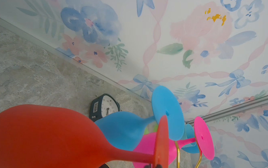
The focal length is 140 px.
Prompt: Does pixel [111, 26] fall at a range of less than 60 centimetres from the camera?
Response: Yes.

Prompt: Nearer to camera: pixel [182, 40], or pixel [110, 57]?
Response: Pixel [182, 40].

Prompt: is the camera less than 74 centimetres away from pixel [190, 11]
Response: Yes.

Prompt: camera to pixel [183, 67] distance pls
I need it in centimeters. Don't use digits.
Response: Fifty-two centimetres.

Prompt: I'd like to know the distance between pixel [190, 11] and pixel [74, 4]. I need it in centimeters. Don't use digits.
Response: Thirty centimetres.

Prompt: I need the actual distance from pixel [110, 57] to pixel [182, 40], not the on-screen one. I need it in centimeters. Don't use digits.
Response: Twenty-five centimetres.

